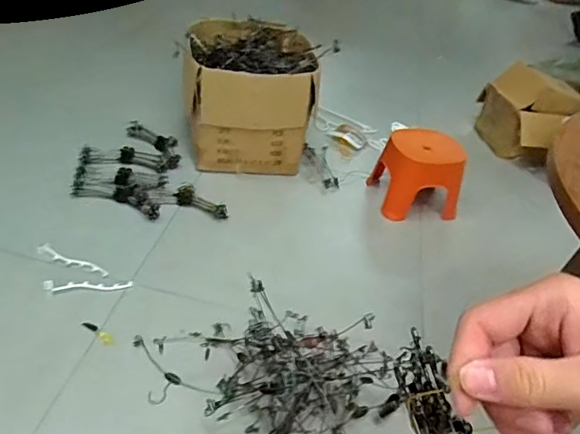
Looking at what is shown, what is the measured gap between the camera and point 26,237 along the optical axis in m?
1.402

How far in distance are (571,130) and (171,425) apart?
0.895 m

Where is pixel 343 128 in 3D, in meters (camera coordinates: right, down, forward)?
(0.209, -0.345, 2.024)

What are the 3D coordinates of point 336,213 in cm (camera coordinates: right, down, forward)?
(14.5, -1.1, 160.8)

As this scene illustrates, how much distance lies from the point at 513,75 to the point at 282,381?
1.624 meters

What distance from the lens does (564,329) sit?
251 millimetres

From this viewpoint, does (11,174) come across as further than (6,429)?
Yes

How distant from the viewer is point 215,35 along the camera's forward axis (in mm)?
1843

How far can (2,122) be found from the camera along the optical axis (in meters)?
1.880

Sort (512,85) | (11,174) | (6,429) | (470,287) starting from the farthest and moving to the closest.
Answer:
(512,85) → (11,174) → (470,287) → (6,429)

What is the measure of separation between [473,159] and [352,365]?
55.03 inches

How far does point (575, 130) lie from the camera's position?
774 millimetres

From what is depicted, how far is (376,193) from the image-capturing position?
179.4cm

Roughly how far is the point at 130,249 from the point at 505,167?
4.795 feet

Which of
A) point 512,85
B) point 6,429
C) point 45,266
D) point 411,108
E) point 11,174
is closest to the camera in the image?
point 6,429

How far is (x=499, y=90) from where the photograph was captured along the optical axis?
2.060 meters

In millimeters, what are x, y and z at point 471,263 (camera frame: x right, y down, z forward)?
(555, 143, 1591)

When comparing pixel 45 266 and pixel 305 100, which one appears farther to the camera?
pixel 305 100

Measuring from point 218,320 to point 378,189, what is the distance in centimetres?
79.4

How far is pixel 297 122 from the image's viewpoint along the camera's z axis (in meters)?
1.676

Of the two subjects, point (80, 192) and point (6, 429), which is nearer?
point (6, 429)

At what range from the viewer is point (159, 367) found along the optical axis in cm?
113.2

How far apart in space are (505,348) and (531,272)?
1364 mm
